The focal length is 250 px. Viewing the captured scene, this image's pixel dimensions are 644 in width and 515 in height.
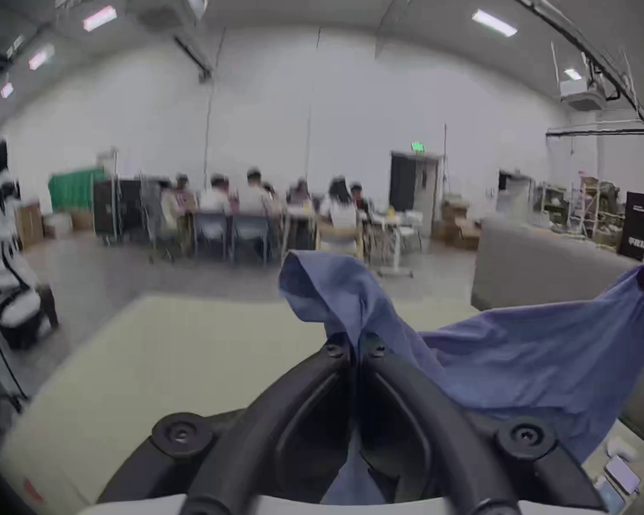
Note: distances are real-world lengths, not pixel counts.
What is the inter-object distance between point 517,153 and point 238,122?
8.49 meters

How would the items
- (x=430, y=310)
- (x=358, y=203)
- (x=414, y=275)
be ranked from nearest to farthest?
(x=430, y=310)
(x=414, y=275)
(x=358, y=203)

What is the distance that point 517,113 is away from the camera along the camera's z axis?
5289 millimetres

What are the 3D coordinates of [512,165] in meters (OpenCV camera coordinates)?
(6.074, -2.845, 5.842)

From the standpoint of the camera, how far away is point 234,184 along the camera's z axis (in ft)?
18.55

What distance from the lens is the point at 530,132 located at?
550.0cm

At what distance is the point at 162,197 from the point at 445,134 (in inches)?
263.74

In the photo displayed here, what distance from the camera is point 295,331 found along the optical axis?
112.0 cm

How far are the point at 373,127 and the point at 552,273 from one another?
18.968 ft

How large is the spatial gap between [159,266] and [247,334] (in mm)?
2950

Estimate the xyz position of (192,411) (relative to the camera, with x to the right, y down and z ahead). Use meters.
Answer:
(-0.414, 0.485, 0.615)

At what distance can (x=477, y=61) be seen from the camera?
473.5cm

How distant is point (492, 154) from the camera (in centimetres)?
571.6

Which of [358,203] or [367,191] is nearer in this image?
[358,203]

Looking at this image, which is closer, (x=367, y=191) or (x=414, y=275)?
(x=414, y=275)

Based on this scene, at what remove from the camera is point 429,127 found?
5442 mm

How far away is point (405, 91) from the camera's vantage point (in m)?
5.13

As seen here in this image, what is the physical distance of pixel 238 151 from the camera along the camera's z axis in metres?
5.43

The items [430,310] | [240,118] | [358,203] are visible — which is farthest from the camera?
[240,118]

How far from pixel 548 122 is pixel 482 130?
380.5 centimetres

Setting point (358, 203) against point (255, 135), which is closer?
point (358, 203)

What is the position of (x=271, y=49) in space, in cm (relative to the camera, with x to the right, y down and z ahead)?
(-149.8, -517.6, 466.0)

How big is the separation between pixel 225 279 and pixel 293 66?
5321 mm
